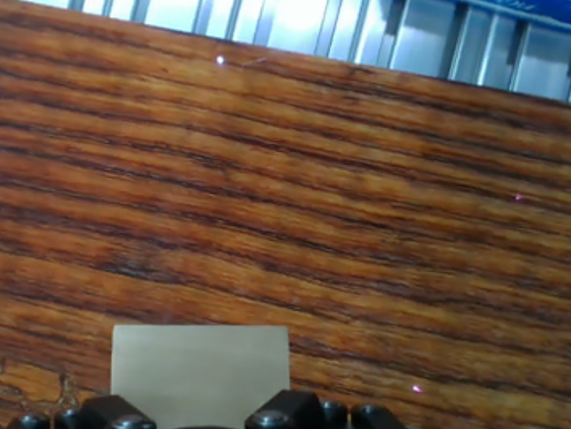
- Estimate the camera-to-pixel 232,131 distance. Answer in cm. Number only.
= 46.3
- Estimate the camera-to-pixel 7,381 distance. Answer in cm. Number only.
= 44.6
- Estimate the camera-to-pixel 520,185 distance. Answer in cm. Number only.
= 48.6
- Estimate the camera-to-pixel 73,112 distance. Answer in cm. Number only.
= 45.0
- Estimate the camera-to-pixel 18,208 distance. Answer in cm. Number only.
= 44.6
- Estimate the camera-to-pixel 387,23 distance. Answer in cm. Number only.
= 47.6
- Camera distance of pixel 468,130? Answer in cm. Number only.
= 48.2
